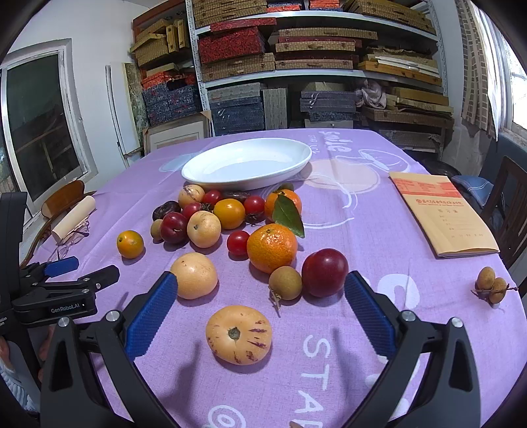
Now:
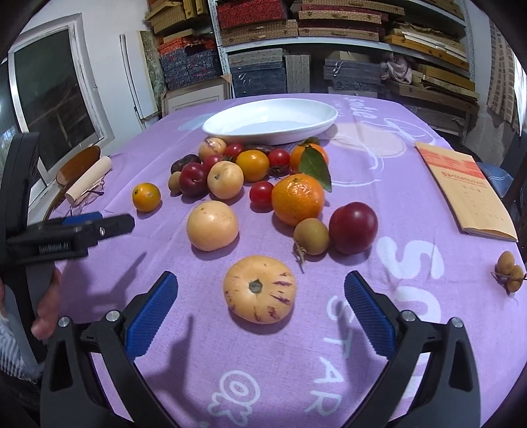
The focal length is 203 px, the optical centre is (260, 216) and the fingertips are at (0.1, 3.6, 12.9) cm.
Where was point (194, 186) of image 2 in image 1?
[175, 235]
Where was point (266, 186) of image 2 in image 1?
[242, 235]
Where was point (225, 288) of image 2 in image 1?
[207, 335]
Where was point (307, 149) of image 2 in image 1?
[280, 197]
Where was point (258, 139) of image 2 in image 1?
[234, 186]
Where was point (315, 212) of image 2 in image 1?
[288, 260]
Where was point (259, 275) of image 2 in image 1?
[236, 324]
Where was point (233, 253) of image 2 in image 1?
[214, 300]
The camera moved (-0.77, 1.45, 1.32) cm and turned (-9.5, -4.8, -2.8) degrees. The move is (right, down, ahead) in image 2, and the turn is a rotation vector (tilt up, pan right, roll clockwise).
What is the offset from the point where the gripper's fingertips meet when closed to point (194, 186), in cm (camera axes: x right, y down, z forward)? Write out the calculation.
Match in image 1: (175, 235)
Lens distortion: too large to triangulate
Depth ~ 22.4 cm
Right of the camera ~ -7.6 cm
Down from the camera ~ -3.5 cm
From the fingertips = (right, down, depth) - fingertips = (-7.6, -3.5, 22.4) - (0.1, 3.6, 12.9) = (-7.7, -7.1, 9.5) cm
Between the fingers? no
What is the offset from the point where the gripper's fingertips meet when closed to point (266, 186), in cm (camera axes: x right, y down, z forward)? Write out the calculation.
Match in image 1: (242, 235)
Lens distortion: small
Corrected for the turn = (242, 235) rotated by (9.5, 4.8, 2.8) degrees = (259, 201)
Shift in y = 201 - 186 = 15 px
Pixels from centre = 201 - 216 = -15 px
Depth = (focal length * move down - pixels from centre * move ahead) / shift = (203 * 1.45 - (-15) * 1.32) / 15 = (294.35 - (-19.8)) / 15 = 314.15 / 15 = 20.9 cm
Right of the camera = (x - centre x) * depth / focal length = (266 - 260) * 20.9 / 203 = 0.6 cm
Down from the camera = (y - centre y) * depth / focal length = (186 - 216) * 20.9 / 203 = -3.1 cm
From the fingertips = (right, down, depth) - fingertips = (0.6, -3.1, 20.9) - (0.1, 3.6, 12.9) = (0.5, -6.7, 8.0) cm
Between the fingers? no
